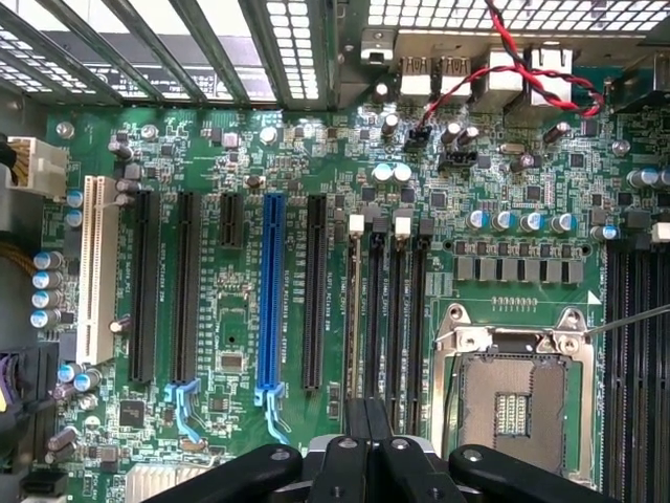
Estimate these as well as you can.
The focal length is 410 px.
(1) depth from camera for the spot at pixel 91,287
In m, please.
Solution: 0.187 metres
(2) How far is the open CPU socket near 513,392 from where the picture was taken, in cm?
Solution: 19.6 centimetres
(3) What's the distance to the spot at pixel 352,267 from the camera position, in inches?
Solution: 7.8 inches
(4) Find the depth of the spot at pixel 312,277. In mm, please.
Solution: 195 millimetres
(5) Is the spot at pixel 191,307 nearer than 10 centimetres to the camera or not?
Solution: nope
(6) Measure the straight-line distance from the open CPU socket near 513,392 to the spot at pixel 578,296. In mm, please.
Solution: 56 millimetres
